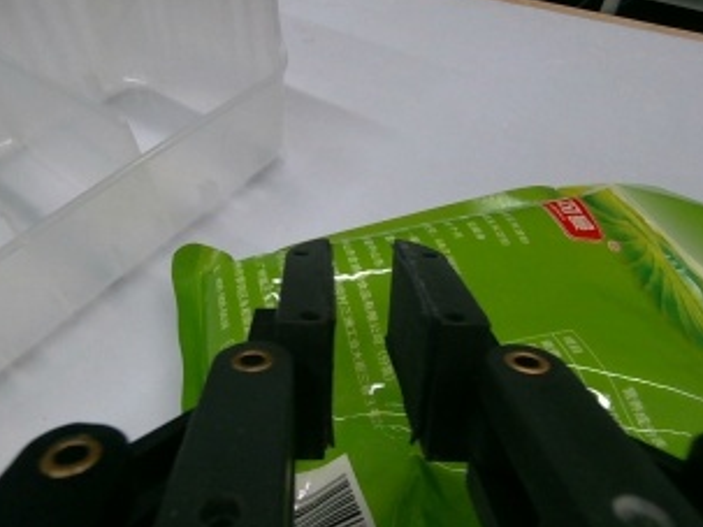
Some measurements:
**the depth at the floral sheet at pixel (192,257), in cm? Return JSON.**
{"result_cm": null}

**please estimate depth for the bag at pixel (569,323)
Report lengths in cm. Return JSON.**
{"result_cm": 16.2}

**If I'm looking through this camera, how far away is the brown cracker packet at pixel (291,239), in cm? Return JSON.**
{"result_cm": null}

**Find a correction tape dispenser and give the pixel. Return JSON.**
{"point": null}

